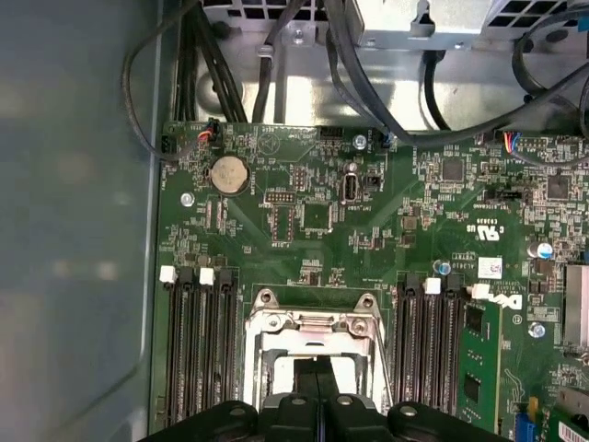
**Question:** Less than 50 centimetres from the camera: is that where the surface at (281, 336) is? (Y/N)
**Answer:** Y

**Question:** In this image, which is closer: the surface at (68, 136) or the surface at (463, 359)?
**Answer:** the surface at (68, 136)

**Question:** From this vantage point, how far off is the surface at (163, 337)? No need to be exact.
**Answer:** Somewhere near 20 centimetres.

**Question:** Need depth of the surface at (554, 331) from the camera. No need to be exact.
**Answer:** The surface at (554, 331) sits about 20 centimetres away.

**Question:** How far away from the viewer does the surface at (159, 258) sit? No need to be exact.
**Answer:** Somewhere near 20 centimetres.

